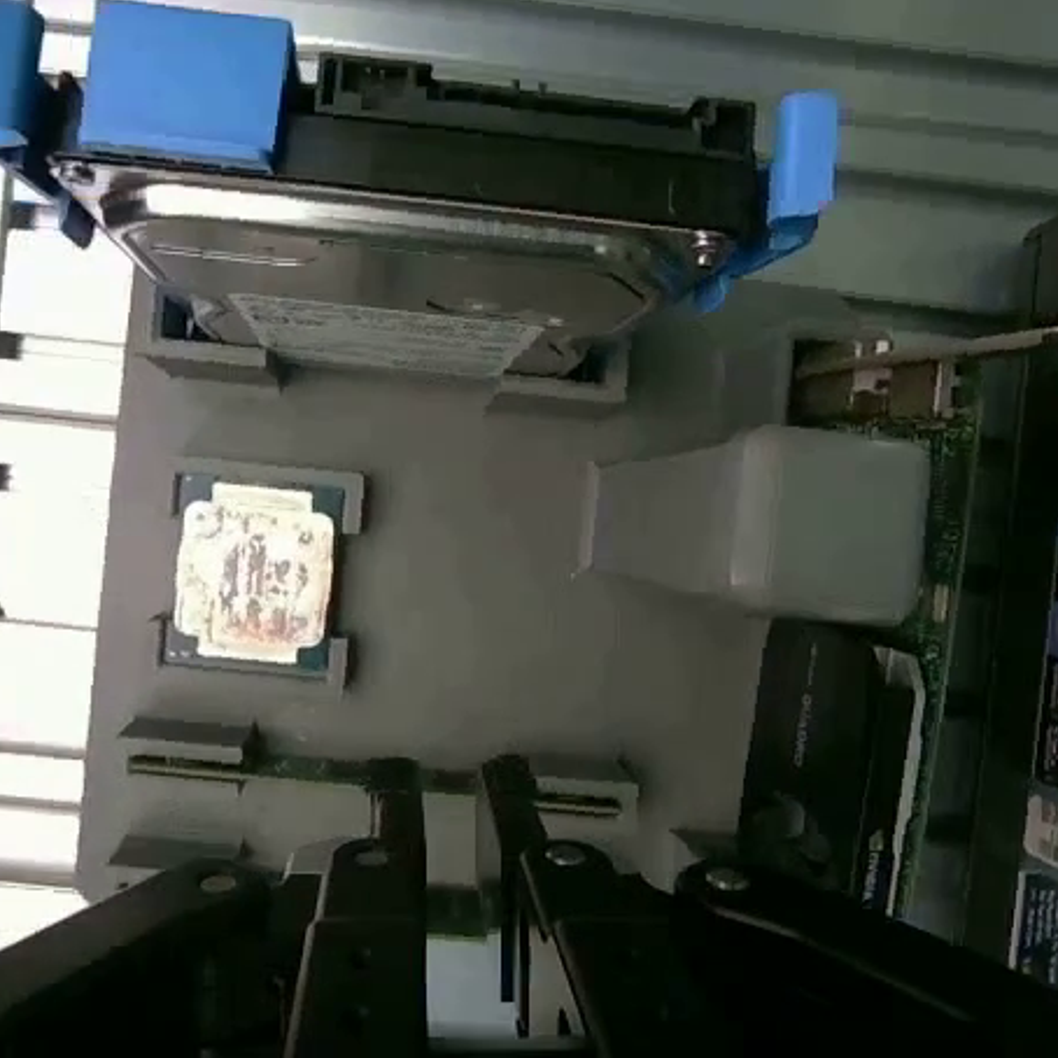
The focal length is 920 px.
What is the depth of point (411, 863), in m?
0.109
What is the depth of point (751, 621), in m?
0.272
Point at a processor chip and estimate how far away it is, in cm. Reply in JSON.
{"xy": [255, 567], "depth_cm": 25.8}
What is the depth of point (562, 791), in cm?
25.5
